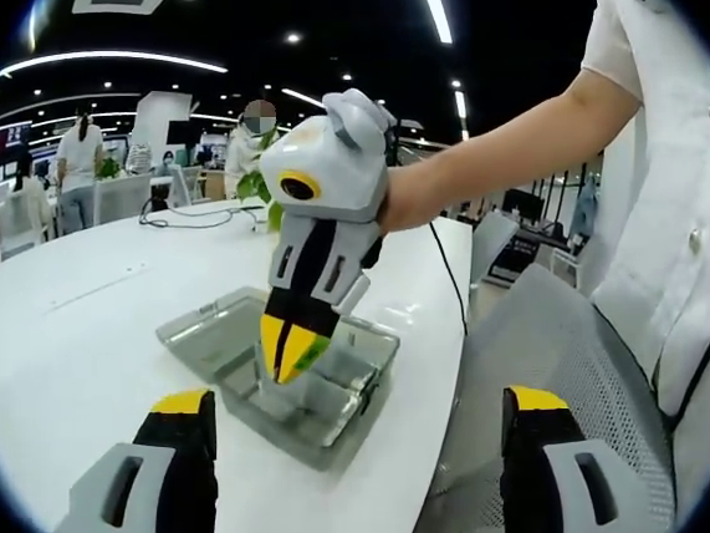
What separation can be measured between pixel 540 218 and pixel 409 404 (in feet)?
11.38

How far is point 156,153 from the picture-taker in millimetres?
3186

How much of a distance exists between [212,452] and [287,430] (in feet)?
0.33

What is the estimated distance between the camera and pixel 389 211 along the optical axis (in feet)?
0.64

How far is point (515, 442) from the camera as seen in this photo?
0.06m

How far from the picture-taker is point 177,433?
56 millimetres

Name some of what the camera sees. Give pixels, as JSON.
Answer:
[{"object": "mesh chair", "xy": [575, 354]}, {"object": "box", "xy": [351, 410]}]

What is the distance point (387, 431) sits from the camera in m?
0.21

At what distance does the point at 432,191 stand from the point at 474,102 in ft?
16.54

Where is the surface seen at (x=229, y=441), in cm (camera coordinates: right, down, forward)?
(-10.7, 14.7, 16.7)

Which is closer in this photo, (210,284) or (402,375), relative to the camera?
(402,375)

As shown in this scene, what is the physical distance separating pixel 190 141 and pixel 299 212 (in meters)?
4.11

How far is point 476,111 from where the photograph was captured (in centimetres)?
396.2

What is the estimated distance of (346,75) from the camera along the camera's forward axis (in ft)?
12.31

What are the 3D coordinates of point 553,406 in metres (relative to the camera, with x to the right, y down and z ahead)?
(0.080, 0.055, 0.071)

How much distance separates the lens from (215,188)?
420.0 centimetres

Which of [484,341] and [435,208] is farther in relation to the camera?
[484,341]

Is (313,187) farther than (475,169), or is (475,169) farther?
(475,169)
